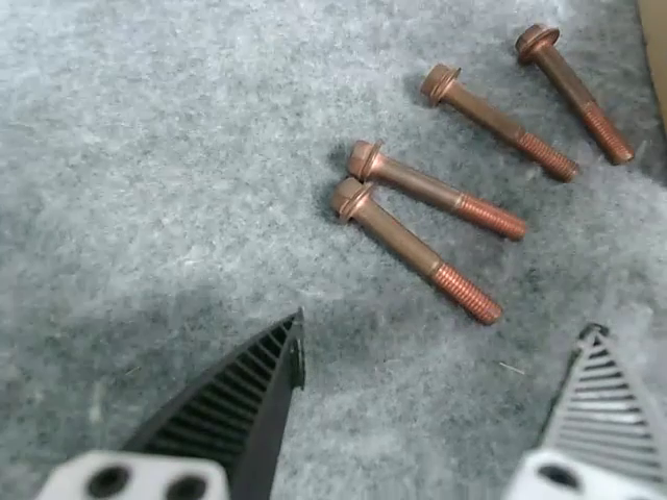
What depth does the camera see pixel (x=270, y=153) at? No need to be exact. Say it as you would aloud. Twenty centimetres
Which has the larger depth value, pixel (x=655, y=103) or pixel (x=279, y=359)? Pixel (x=655, y=103)
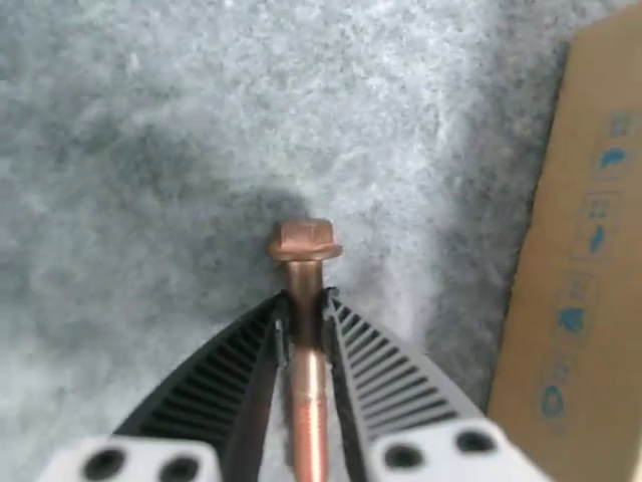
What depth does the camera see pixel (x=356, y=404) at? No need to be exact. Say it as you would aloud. Eight centimetres
